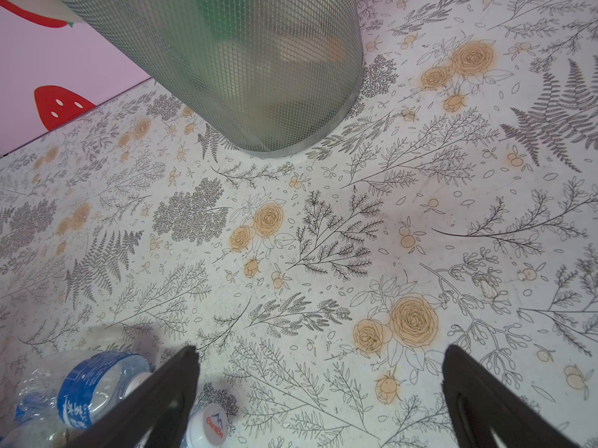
Prompt: If a detector's box for the blue label at (x=79, y=385) landed squarely on the white cap at (x=206, y=433), is the box displaced to the left or right of where it belongs?
Response: Right

Prompt: An arm moving in from the image's right side grabs the first object it reaches horizontally. Which is it, the blue label at (x=79, y=385) or the white cap at (x=206, y=433)?
Response: The white cap

